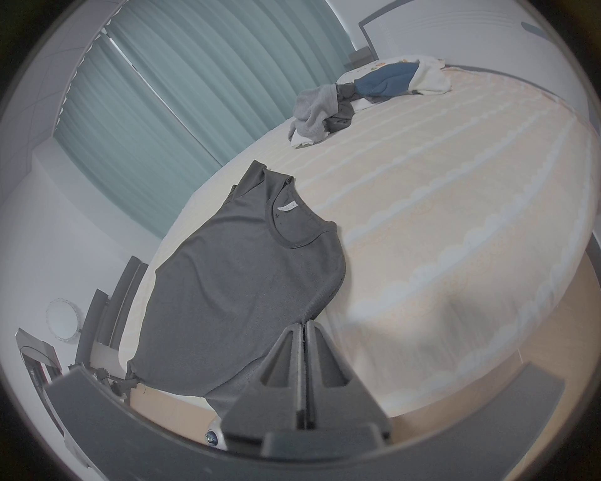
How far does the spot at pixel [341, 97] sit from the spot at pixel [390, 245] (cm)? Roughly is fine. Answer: 49 cm
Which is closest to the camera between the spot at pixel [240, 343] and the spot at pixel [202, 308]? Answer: the spot at pixel [240, 343]
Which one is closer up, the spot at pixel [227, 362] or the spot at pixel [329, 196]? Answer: the spot at pixel [227, 362]
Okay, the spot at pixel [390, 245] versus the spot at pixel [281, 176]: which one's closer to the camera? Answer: the spot at pixel [390, 245]
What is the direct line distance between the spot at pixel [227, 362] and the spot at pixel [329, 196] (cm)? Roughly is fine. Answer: 25 cm
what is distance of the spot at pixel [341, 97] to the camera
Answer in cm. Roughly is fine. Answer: 37 cm
